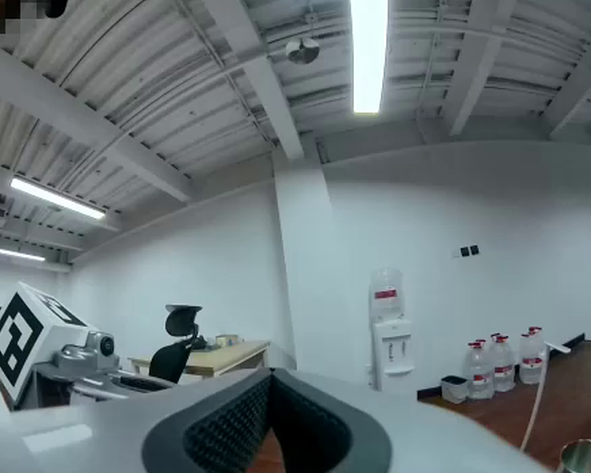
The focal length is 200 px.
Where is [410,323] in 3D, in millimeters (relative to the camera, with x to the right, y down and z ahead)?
(965, 688, 1502)

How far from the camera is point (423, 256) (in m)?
1.919

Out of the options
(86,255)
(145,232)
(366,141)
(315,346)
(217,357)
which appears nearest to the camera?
(217,357)

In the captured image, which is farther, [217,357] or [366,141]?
[366,141]

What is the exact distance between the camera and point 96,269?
3086mm

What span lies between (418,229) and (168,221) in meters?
3.283

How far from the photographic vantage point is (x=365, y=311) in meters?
1.902

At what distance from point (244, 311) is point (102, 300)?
321.9 centimetres

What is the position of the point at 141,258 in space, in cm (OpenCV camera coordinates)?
(-247.5, 28.7, 278.0)

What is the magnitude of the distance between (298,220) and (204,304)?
1568mm

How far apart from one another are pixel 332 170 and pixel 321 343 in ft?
6.153

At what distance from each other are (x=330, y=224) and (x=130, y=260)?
10.676 feet

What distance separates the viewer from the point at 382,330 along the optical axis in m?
1.539

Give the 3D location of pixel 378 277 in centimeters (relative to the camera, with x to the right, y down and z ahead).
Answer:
(74.6, 34.6, 174.8)

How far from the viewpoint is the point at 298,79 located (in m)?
1.728

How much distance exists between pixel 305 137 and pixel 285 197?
2.621 ft

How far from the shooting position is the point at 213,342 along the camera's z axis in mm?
1845

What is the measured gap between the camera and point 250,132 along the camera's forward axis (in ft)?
7.369

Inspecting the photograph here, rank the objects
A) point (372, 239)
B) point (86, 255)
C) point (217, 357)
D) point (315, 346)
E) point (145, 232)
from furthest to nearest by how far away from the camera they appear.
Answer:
point (86, 255) → point (145, 232) → point (372, 239) → point (315, 346) → point (217, 357)

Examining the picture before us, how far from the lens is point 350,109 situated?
2.112 meters

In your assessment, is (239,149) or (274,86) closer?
(274,86)

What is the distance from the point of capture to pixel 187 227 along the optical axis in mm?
2674

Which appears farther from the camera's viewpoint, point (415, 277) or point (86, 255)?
point (86, 255)
